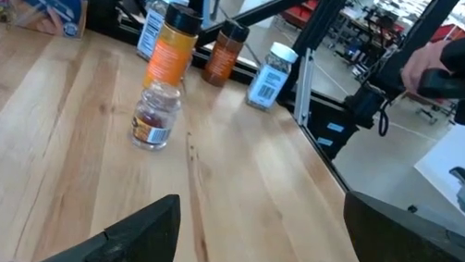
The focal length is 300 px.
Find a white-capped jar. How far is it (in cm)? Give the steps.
Pixel: (269, 81)
Opposite edges: (254, 106), (287, 46)
Span in the image = sqrt((287 - 254)^2 + (106 - 46)^2) = 68 px
Physical span ≈ 10.9 cm
Depth = focal length * physical span / span in the image = 300 * 10.9 / 68 = 48.1 cm
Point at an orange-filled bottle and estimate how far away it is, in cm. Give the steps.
Pixel: (180, 29)
Opposite edges: (156, 43), (190, 55)
Span in the image = sqrt((190 - 156)^2 + (55 - 43)^2) = 36 px
Physical span ≈ 4.4 cm
Depth = focal length * physical span / span in the image = 300 * 4.4 / 36 = 36.7 cm
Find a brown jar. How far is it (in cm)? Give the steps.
Pixel: (232, 37)
Opposite edges: (211, 83), (238, 23)
Span in the image = sqrt((238 - 211)^2 + (83 - 23)^2) = 66 px
Physical span ≈ 10.6 cm
Depth = focal length * physical span / span in the image = 300 * 10.6 / 66 = 48.2 cm
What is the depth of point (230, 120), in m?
0.44
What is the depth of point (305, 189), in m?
0.38
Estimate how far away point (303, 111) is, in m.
0.56
